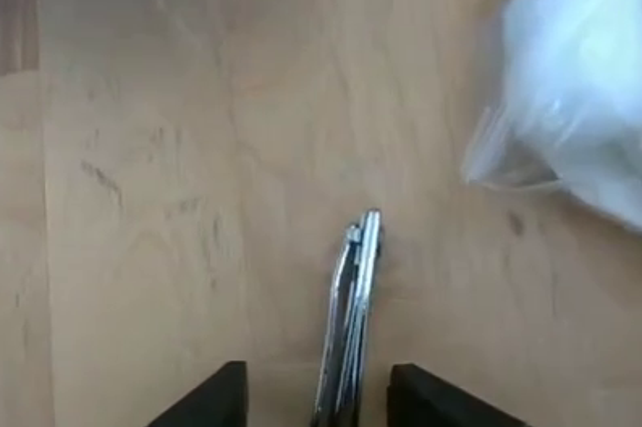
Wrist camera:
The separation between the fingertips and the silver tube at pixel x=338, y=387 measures 0.005 m.
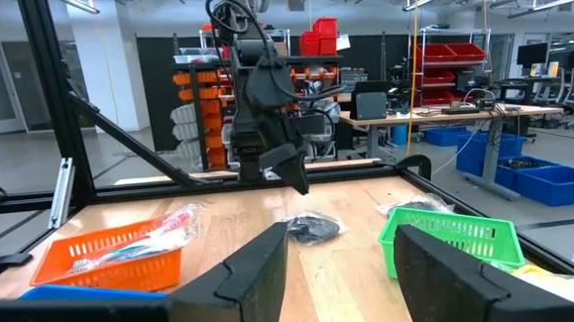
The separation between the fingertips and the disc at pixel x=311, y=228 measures 0.430 m.
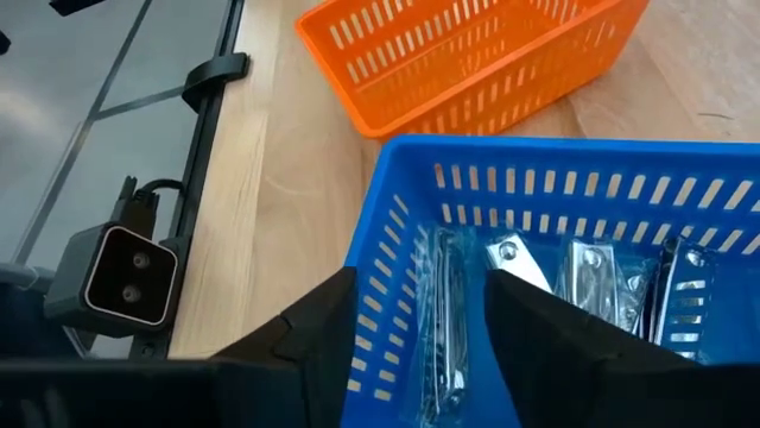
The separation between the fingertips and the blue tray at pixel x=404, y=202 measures 0.055 m.
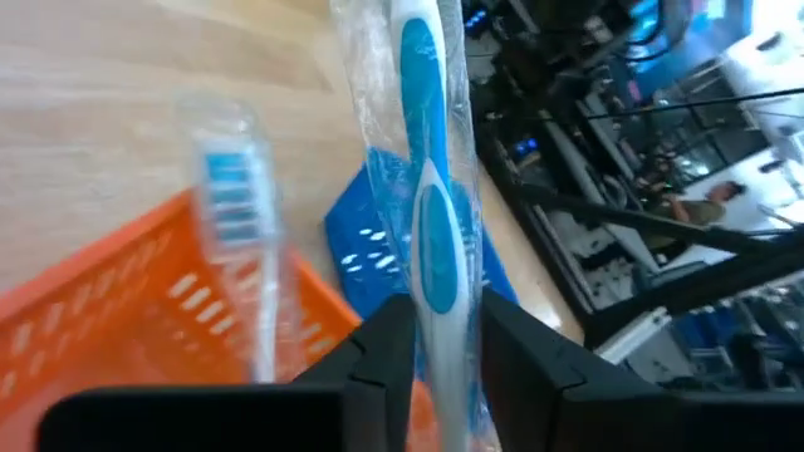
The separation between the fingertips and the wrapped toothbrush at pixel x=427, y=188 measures 0.034 m.
